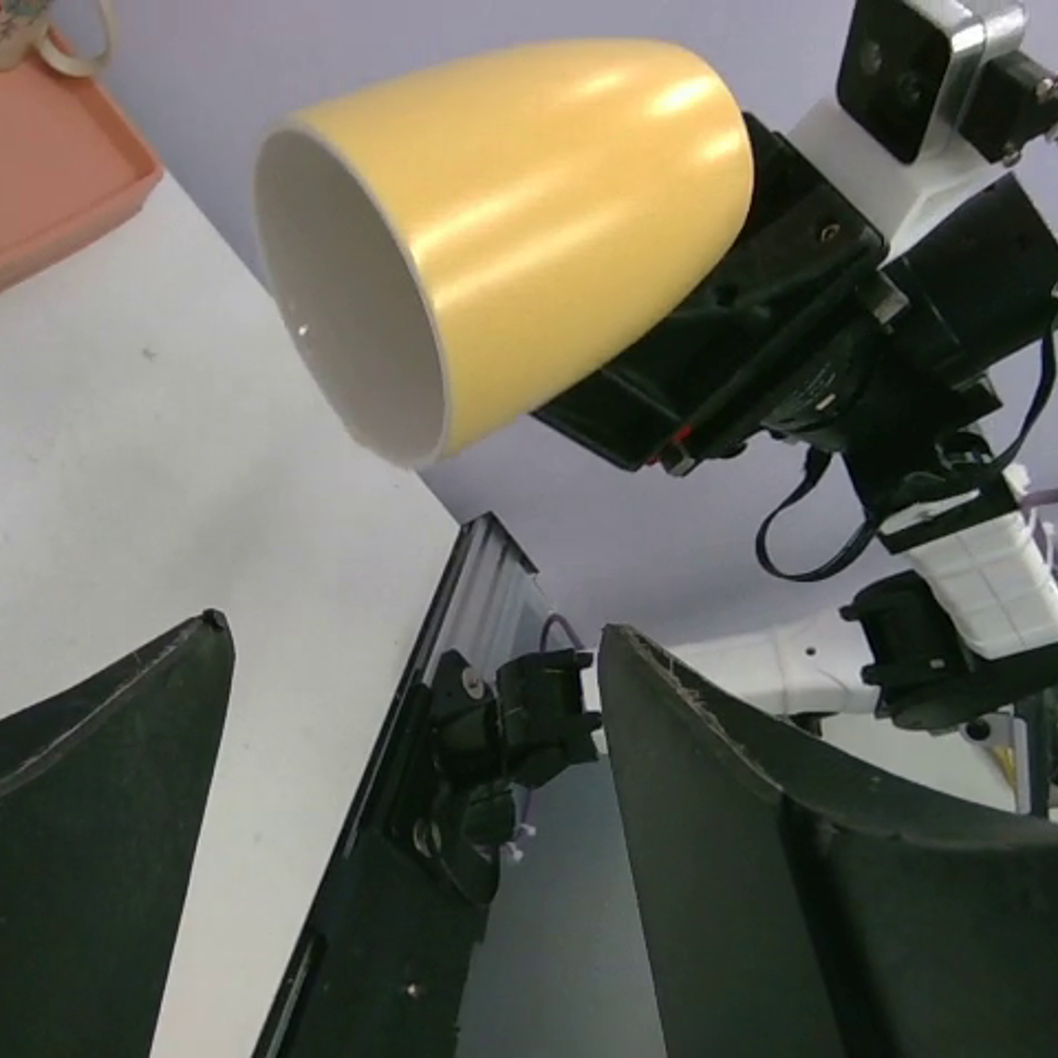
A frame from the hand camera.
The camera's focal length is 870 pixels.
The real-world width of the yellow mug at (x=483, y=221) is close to 7.2 cm.
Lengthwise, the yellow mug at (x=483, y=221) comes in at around 11.9 cm.
